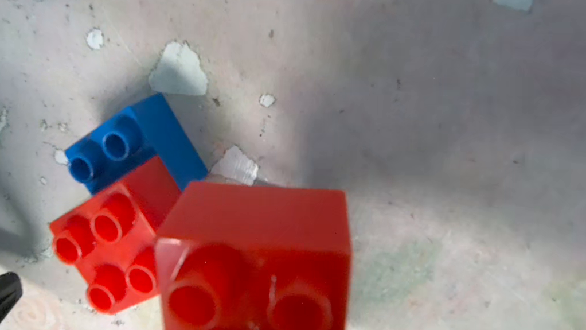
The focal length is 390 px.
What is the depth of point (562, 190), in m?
0.111
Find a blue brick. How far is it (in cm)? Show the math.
Location: (141, 134)
Opposite edges: (87, 189), (183, 131)
Size in the image = sqrt((183 - 87)**2 + (189 - 131)**2) = 112 px
Actual size ~ 3.5 cm
Distance from the camera = focal length * actual size / size in the image = 390 * 3.5 / 112 = 12.2 cm
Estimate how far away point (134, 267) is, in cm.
10.6
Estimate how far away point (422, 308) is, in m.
0.132
